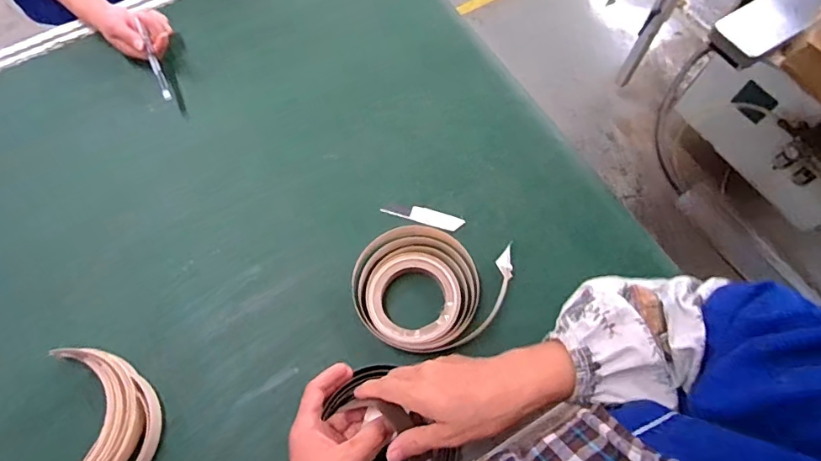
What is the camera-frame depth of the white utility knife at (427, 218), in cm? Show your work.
Edge pixels: (382, 207), (460, 227)
True size parallel to the image plane ≈ 10.5 cm
Size in pixels = √((460 − 382)² + (227 − 207)²) = 81 px
Focal length ≈ 470 px
Depth = focal length × true size / size in pixels = 470 × 10.5 / 81 = 60.9 cm
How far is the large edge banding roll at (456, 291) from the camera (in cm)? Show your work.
Edge pixels: (351, 278), (512, 278)
True size parallel to the image plane ≈ 19.3 cm
Size in pixels = 512 − 351 = 161 px
Depth = focal length × true size / size in pixels = 470 × 19.3 / 161 = 56.3 cm
